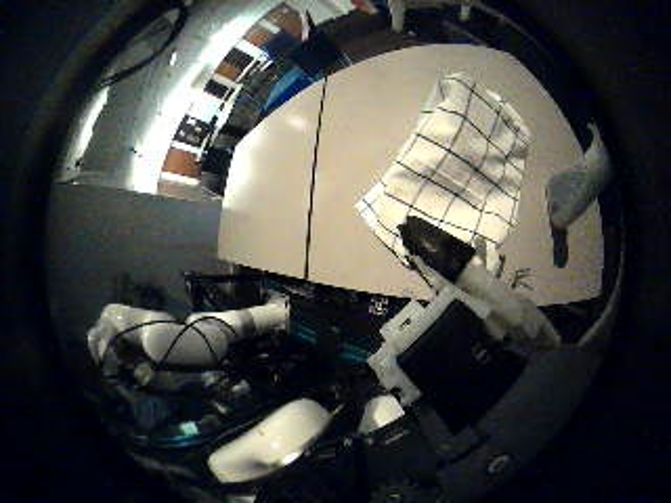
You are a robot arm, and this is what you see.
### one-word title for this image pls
Workspace

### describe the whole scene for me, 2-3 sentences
Fisheye view of a light-colored tabletop with a white cloth with dark grid lines lying on it. White robot arm parts and dark cabling fill the lower part of the frame, and a gray-and-black object sits near the right side of the table. The background at upper left has a bright strip and what look like shelves.

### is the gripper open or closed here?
Can't tell from this view

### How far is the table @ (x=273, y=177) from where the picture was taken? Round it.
about 57 cm

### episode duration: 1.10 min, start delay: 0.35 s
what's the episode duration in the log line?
1.10 min

